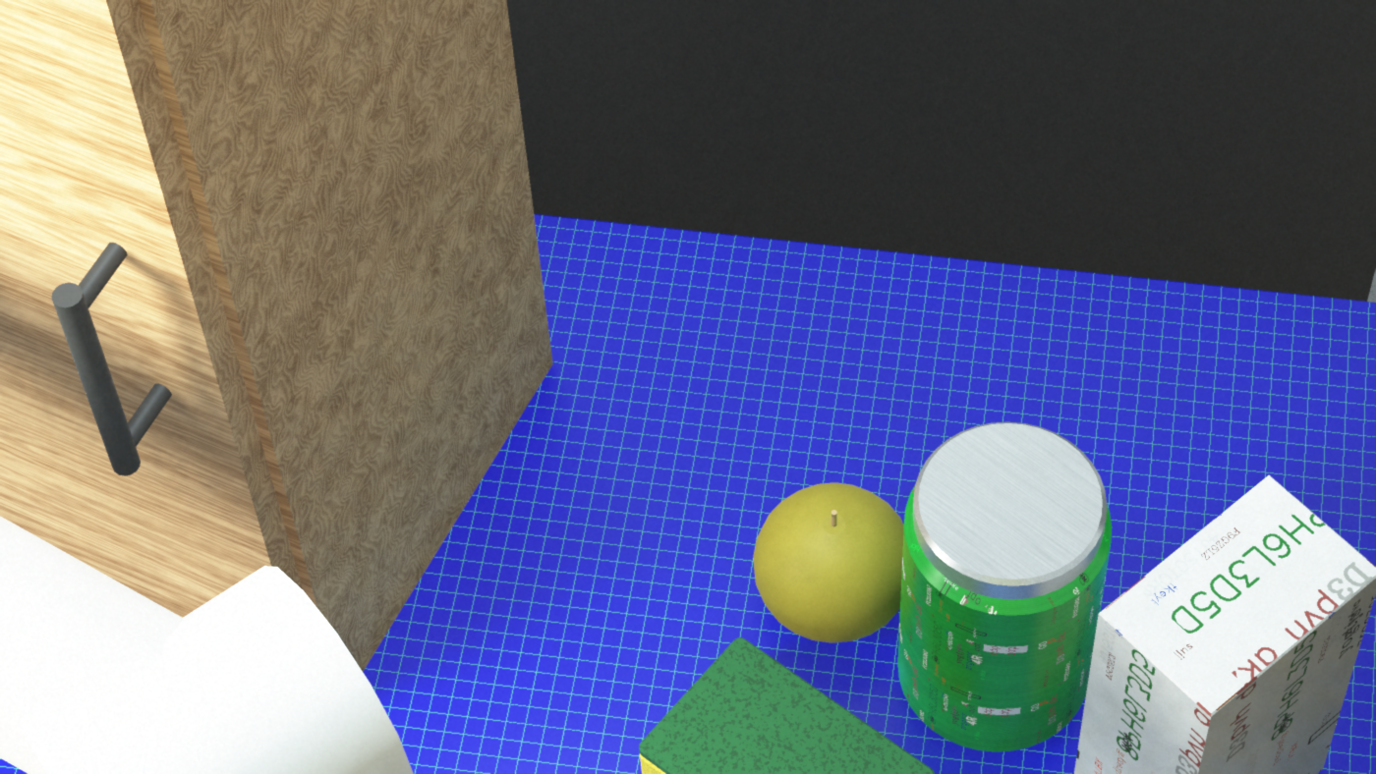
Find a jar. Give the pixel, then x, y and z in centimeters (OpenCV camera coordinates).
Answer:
[1002,585], at (12.7, 8.0, 123.7)

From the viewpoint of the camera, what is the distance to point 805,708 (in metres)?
1.343

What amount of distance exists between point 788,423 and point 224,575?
30.2cm

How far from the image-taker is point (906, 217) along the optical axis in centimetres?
204.0

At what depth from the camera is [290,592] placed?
1.046 metres

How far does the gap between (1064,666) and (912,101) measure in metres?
0.704

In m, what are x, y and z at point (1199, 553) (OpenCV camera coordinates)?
(0.202, 0.066, 1.211)

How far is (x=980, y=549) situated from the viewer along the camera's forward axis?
48.96 inches

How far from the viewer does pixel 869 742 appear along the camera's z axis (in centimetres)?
133.3

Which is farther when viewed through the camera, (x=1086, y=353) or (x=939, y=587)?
(x=1086, y=353)

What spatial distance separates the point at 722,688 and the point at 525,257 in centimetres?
21.5

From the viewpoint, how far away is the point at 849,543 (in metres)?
1.343

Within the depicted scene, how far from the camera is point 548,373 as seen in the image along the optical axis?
147.8 centimetres

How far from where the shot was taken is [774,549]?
135.3 centimetres

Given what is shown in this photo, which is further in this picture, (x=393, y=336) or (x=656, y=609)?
(x=656, y=609)

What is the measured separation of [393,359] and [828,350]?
27.1 cm

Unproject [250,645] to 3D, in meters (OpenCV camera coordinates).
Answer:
(-0.148, 0.087, 1.033)

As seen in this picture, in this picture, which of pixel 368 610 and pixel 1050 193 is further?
pixel 1050 193
